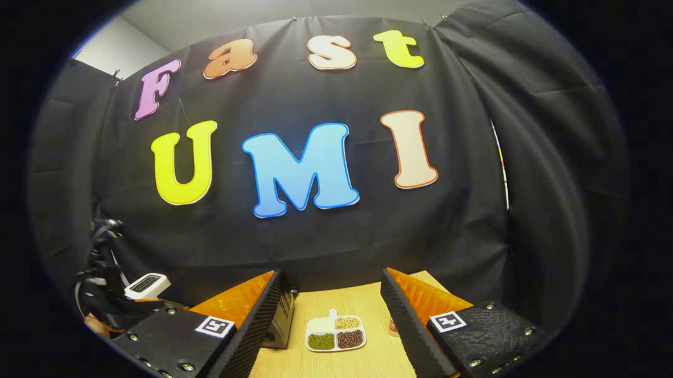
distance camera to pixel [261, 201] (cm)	61.1
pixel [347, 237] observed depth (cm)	65.6
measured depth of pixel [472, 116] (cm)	63.2
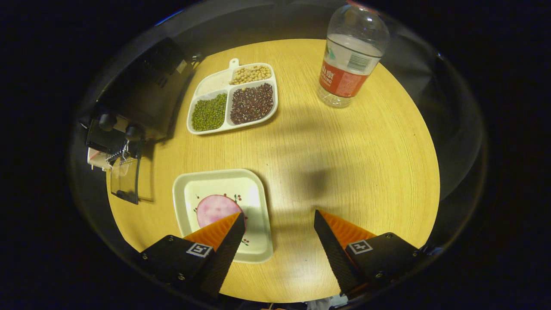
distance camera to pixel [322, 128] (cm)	17.7
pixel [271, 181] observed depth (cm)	16.9
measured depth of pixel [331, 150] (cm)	16.9
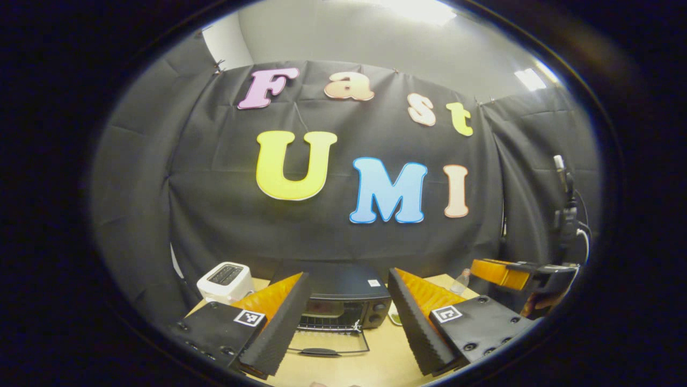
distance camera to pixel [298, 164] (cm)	68.4
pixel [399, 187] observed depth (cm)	73.6
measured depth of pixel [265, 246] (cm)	66.3
